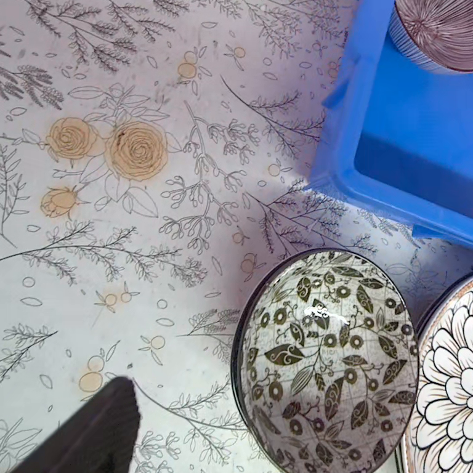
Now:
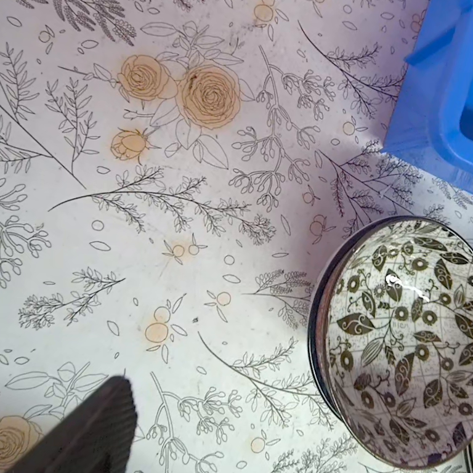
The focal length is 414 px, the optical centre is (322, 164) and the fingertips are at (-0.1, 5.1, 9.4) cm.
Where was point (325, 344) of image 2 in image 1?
[250, 377]
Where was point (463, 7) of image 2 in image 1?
[353, 59]
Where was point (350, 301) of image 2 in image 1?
[277, 333]
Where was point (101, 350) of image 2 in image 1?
[34, 404]
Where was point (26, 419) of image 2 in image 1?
out of view
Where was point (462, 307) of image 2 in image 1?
[384, 328]
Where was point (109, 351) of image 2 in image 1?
[43, 405]
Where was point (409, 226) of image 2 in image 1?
[323, 258]
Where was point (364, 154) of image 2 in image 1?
[291, 193]
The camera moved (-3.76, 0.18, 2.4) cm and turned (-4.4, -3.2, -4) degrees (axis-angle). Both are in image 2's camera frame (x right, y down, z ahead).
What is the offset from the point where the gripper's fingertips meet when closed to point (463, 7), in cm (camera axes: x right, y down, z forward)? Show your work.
In image 1: (353, 59)
Lens distortion: small
Corrected for the turn = (353, 59) rotated by (4.4, 3.2, 4) degrees = (386, 27)
Disparity in x = 386 − 463 = -77 px
Pixels from centre = 386 − 322 = 64 px
Depth = (focal length × move right − pixels from centre × move ahead) ÷ disparity = (414 × (-3.76) − 64 × 2.4) ÷ (-77) = (-1556.64 − 153.6) ÷ (-77) = -1710.24 ÷ (-77) = 22.2 cm
Right of the camera ≈ 7.6 cm
Down from the camera ≈ -7.9 cm
From the fingertips = (right, down, depth) − fingertips = (7.6, -7.9, 22.2) − (-0.1, 5.1, 9.4) = (7.7, -13.0, 12.8) cm
Between the fingers? no
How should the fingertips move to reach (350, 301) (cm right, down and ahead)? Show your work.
In image 1: (277, 333)
Lens distortion: small
Corrected for the turn = (277, 333) rotated by (4.4, 3.2, 4) degrees = (291, 294)
Disparity in x = 291 − 350 = -59 px
Pixels from centre = 291 − 322 = -31 px
Depth = (focal length × move right − pixels from centre × move ahead) ÷ disparity = (414 × (-3.76) − (-31) × 2.4) ÷ (-59) = (-1556.64 − (-74.4)) ÷ (-59) = -1482.24 ÷ (-59) = 25.1 cm
Right of the camera ≈ 1.7 cm
Down from the camera ≈ 7.7 cm
From the fingertips = (right, down, depth) − fingertips = (1.7, 7.7, 25.1) − (-0.1, 5.1, 9.4) = (1.8, 2.6, 15.7) cm
Between the fingers? no
